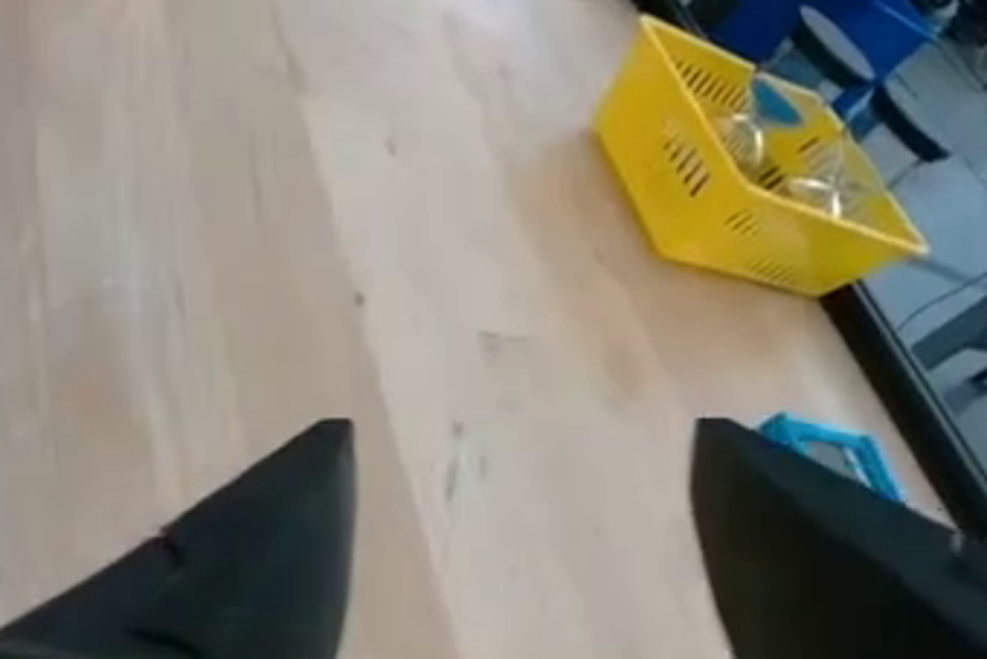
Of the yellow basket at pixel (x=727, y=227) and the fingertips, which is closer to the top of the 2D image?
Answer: The yellow basket at pixel (x=727, y=227).
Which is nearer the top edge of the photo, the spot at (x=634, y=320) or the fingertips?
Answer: The spot at (x=634, y=320).
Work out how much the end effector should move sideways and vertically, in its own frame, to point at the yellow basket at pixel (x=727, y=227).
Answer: 0.113 m to the right / 0.060 m down.
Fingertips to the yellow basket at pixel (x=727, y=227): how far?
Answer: 0.316 m.
